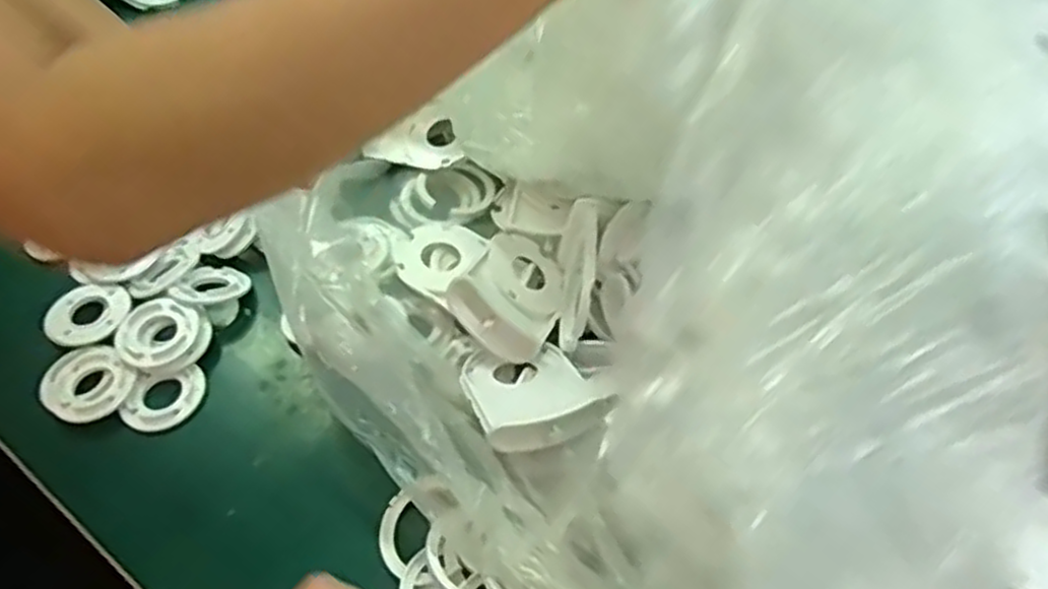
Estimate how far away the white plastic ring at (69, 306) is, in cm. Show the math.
Edges: (46, 335), (129, 293)
Physical size ≈ 5.4 cm
Size in the image = √((129 - 46)² + (335 - 293)²) = 93 px
Focal length ≈ 770 px
Depth = focal length × physical size / size in the image = 770 × 5.4 / 93 = 44.7 cm
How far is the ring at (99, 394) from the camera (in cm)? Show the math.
Edges: (49, 412), (115, 350)
Physical size ≈ 4.9 cm
Size in the image = √((115 - 49)² + (412 - 350)²) = 91 px
Depth = focal length × physical size / size in the image = 770 × 4.9 / 91 = 41.5 cm
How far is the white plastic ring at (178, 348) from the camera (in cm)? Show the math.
Edges: (114, 336), (212, 336)
Physical size ≈ 5.4 cm
Size in the image = 212 - 114 = 98 px
Depth = focal length × physical size / size in the image = 770 × 5.4 / 98 = 42.4 cm
